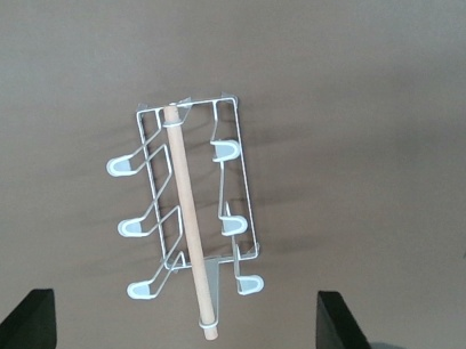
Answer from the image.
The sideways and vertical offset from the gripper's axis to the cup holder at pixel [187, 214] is 16 mm to the left and 25 mm down.
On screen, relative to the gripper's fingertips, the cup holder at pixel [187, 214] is higher.
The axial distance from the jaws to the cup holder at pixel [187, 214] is 271 mm.
